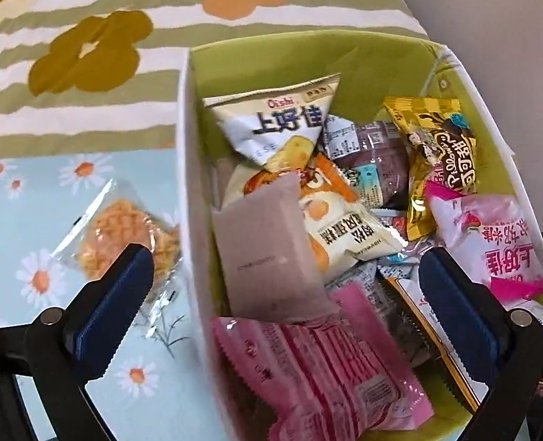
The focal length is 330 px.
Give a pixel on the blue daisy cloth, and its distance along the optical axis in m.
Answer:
(23, 283), 0.284 m

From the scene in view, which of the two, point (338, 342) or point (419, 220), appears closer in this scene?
point (338, 342)

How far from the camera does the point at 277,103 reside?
10.69 inches

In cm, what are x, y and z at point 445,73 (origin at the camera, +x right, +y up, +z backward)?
(19.7, 15.8, -30.1)

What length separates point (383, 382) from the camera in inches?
7.36

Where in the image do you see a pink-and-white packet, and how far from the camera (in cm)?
(495, 252), 20.4 cm

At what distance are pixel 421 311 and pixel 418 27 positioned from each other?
36.09 inches

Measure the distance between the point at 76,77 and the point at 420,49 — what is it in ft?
2.241

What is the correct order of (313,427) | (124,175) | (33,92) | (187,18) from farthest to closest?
(187,18) > (33,92) > (124,175) > (313,427)

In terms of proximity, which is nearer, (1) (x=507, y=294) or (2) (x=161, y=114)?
(1) (x=507, y=294)

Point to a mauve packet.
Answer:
[266, 257]

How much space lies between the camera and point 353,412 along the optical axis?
172 mm

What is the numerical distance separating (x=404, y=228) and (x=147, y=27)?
0.740 meters

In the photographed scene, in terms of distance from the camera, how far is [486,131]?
26.7 centimetres

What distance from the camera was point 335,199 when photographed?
27.7cm

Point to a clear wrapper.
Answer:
[123, 236]

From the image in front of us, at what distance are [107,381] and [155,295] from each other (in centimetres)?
11.1

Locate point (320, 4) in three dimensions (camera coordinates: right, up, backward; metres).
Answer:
(0.136, 0.601, -0.760)

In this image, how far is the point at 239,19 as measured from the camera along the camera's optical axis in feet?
2.314

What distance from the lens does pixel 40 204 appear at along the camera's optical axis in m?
0.314

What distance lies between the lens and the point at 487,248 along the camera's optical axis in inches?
8.13
